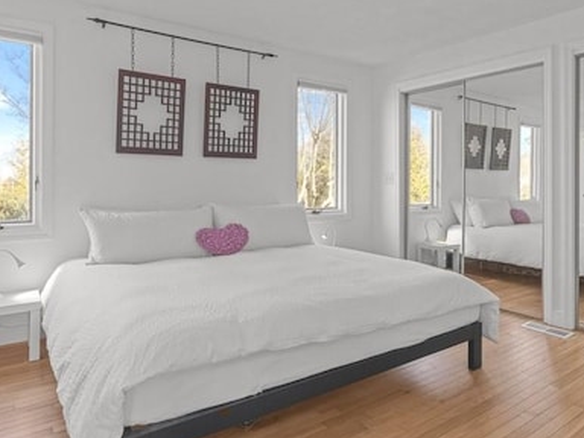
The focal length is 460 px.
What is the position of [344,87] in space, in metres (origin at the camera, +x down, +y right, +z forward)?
(-1.47, 0.59, 4.96)

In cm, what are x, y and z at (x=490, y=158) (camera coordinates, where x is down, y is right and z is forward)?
(-55, 184, 402)

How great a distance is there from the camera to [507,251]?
3953 mm

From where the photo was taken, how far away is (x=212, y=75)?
4.11 m

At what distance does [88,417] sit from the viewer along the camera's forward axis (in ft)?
5.60

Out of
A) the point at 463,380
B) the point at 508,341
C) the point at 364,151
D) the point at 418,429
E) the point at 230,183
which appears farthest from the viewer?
the point at 364,151

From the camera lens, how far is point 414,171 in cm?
477

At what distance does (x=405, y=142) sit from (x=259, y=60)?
1775 millimetres

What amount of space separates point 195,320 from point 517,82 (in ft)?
11.1

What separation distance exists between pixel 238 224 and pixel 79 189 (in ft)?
3.97

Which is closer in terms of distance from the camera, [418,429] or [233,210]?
[418,429]

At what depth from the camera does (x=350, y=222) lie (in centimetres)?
512

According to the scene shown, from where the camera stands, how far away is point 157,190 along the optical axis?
13.0ft

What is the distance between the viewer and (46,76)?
3.46m

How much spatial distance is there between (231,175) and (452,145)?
2.16 metres

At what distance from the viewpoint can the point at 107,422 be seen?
5.51ft

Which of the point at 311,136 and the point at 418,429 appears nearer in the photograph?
the point at 418,429

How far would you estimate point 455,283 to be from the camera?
2618 mm

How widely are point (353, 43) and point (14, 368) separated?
12.0 feet

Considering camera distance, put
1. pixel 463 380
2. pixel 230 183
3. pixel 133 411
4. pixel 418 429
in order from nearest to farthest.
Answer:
1. pixel 133 411
2. pixel 418 429
3. pixel 463 380
4. pixel 230 183

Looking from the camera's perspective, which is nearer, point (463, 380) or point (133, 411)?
point (133, 411)

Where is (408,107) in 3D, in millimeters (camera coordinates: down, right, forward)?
(-1232, 1287, 4841)

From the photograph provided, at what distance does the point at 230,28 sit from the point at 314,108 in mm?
1307
